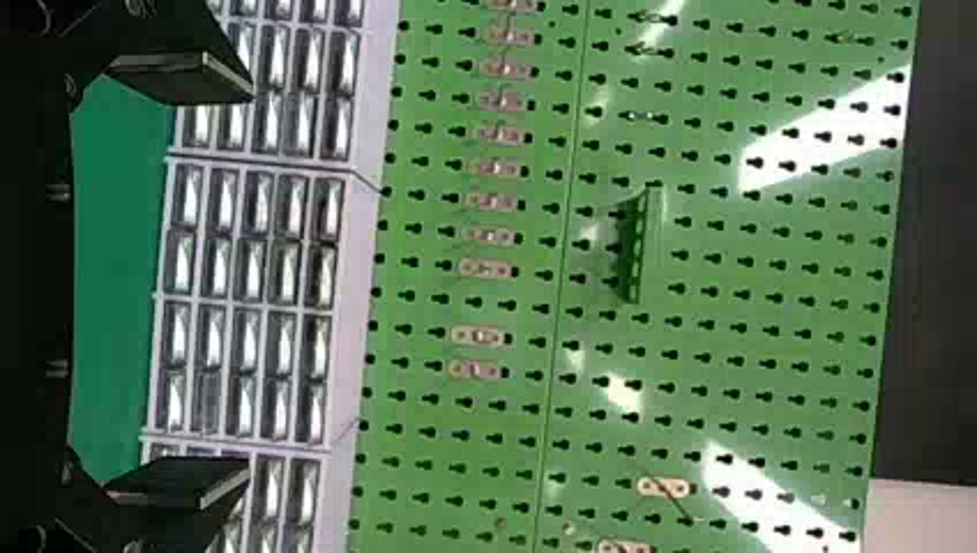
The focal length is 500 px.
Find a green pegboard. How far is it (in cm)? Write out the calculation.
Location: (687, 312)
Edge pixels: (379, 253), (887, 300)
Span in pixels = sqrt((887 - 379)^2 + (300 - 253)^2) = 510 px
Actual span: about 76.3 cm
Distance from the camera = focal length * actual span / span in pixels = 500 * 76.3 / 510 = 74.8 cm
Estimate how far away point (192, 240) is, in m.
0.579
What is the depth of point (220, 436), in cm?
58.4
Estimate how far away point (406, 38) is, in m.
0.738
